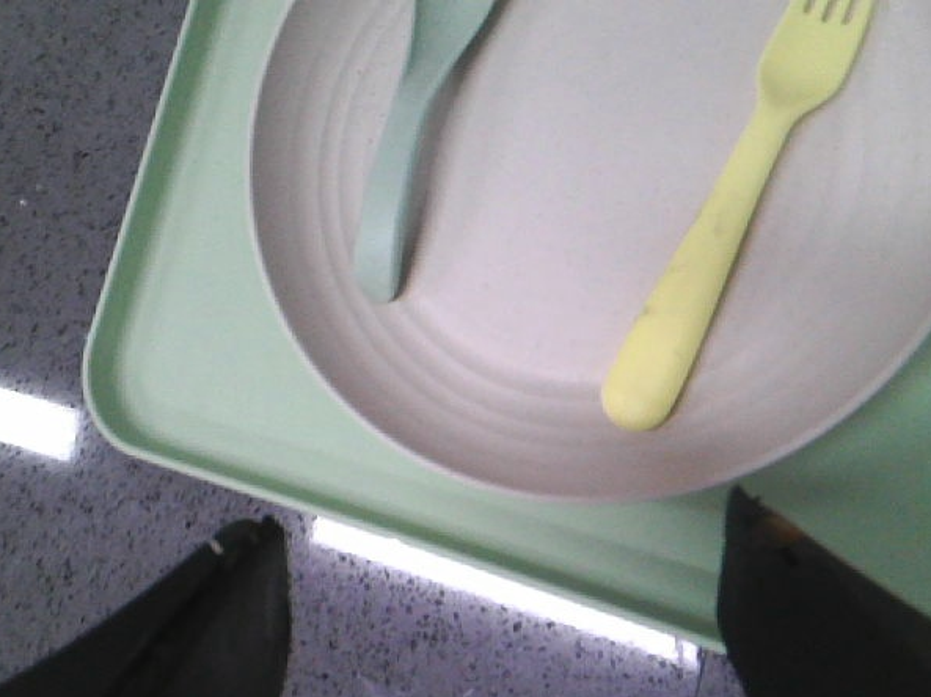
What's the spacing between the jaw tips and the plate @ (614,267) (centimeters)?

15.6 cm

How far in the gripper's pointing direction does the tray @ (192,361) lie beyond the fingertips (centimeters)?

17.5 cm

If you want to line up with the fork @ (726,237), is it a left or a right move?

right

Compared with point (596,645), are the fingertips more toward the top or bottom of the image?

top

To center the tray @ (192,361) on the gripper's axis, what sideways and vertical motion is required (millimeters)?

left by 114 mm / down by 33 mm

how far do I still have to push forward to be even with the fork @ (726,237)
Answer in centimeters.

13.7 cm

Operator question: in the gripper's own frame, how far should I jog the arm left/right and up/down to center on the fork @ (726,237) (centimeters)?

right by 7.0 cm / up by 2.2 cm

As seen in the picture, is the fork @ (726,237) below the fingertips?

no

